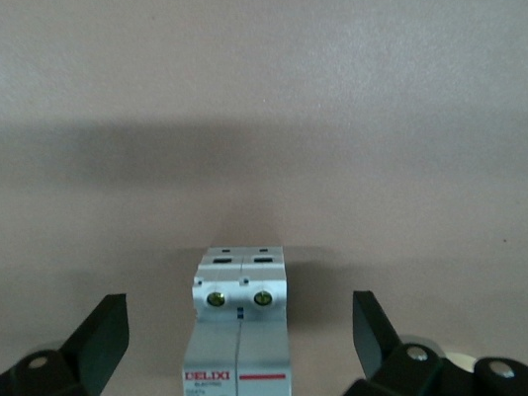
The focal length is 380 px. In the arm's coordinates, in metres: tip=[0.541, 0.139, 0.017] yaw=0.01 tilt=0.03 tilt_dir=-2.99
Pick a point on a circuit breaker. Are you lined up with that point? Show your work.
Circuit breaker: at (239, 332)
Going straight down, the gripper lands at: (240, 299)
Offset right in the image ≈ 0.002 m
Offset up in the image ≈ -0.001 m
Image right, in the arm's axes = (cos(yaw), sin(yaw)) = (cos(0.01), sin(0.01)) = (1.000, 0.010)
Image up, in the arm's axes = (-sin(yaw), cos(yaw)) = (-0.010, 1.000)
Move = offset right * image right + offset up * image up = 0.002 * (1.000, 0.010) + (-0.001) * (-0.010, 1.000) = (0.002, -0.001) m
New position = tip + move = (0.541, 0.139) + (0.002, -0.001) = (0.543, 0.138) m
Length of the move = sqrt(0.002^2 + (-0.001)^2) = 0.002 m
Lined up (within 0.02 m)? 0.002 < 0.02, so yes
